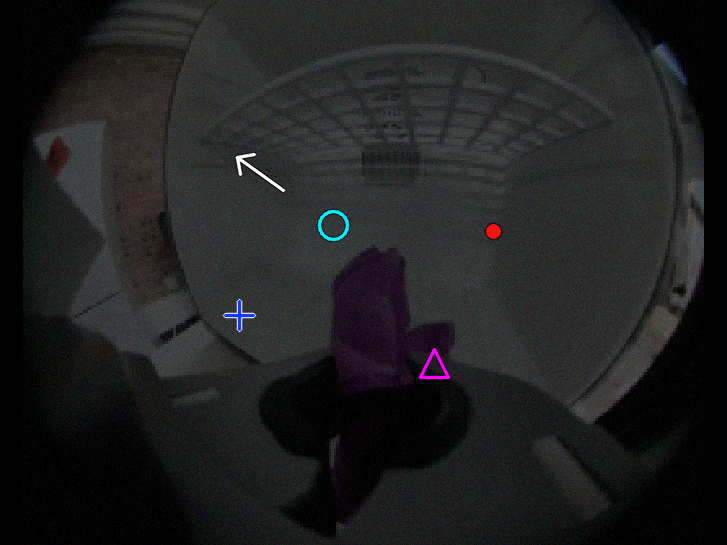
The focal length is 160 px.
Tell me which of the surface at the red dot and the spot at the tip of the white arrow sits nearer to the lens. spot at the tip of the white arrow
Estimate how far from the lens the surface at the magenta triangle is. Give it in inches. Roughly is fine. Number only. 3
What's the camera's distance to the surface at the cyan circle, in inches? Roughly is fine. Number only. 10
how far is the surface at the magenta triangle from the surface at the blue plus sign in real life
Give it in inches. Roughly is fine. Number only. 8
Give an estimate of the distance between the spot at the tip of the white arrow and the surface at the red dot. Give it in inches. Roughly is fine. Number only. 14
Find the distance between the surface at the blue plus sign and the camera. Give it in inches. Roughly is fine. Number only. 6
